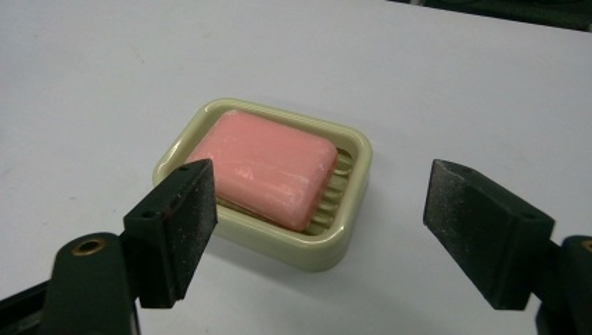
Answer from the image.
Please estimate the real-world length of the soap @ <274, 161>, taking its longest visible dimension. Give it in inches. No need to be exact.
3 in.
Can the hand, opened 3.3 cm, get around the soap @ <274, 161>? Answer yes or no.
No.
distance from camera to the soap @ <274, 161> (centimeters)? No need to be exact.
It's about 17 cm away.
